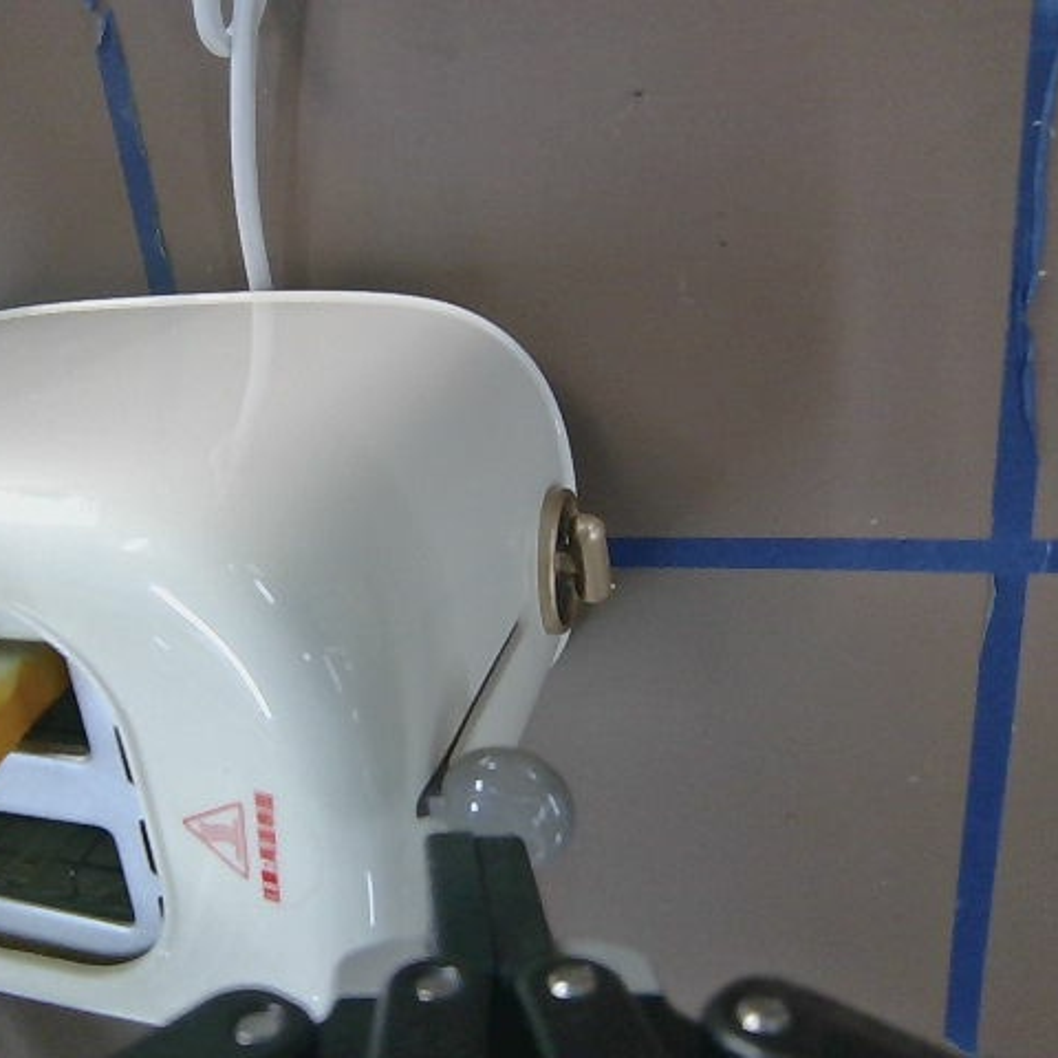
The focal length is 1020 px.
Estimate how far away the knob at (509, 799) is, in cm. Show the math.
True size ≈ 2.4 cm
Edges: (446, 778), (573, 820)
Apparent size = √((573 - 446)² + (820 - 778)²) = 134 px
Depth = focal length × true size / apparent size = 1020 × 2.4 / 134 = 18.3 cm
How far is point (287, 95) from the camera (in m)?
0.287
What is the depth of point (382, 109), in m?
0.280
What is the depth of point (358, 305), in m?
0.271
